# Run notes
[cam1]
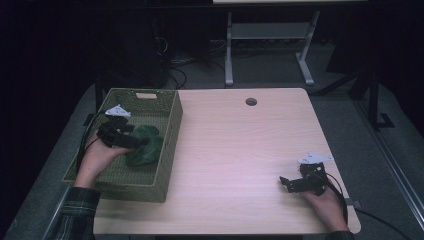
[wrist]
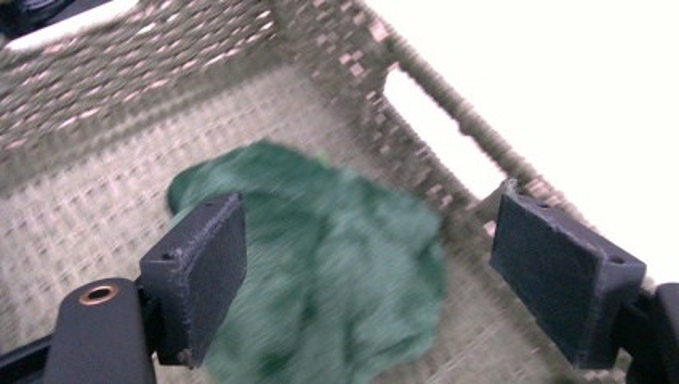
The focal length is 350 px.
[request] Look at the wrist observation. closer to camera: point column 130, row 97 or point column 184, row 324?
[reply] point column 184, row 324
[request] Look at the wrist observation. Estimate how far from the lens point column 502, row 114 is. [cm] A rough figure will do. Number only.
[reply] 29
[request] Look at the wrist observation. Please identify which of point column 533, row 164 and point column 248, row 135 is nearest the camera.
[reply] point column 533, row 164
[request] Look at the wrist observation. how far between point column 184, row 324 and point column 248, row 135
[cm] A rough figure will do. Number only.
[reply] 22
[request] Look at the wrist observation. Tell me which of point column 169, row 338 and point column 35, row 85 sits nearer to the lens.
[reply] point column 169, row 338
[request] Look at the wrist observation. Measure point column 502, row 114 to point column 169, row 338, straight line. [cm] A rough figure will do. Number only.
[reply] 29
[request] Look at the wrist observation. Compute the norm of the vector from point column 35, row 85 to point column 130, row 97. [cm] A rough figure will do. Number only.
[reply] 6
